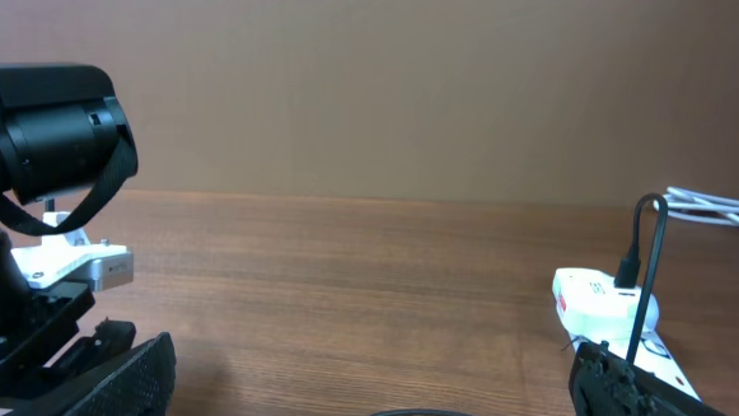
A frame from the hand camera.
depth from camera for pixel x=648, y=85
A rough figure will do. Roughly 52 centimetres
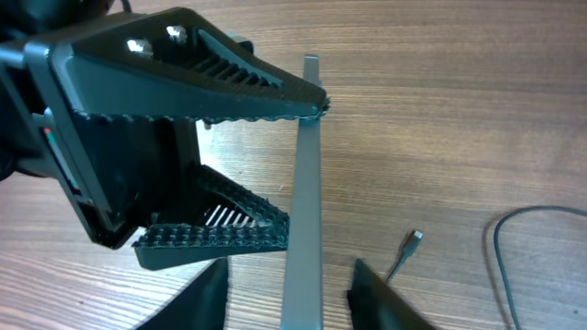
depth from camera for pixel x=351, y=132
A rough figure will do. Roughly 39 centimetres
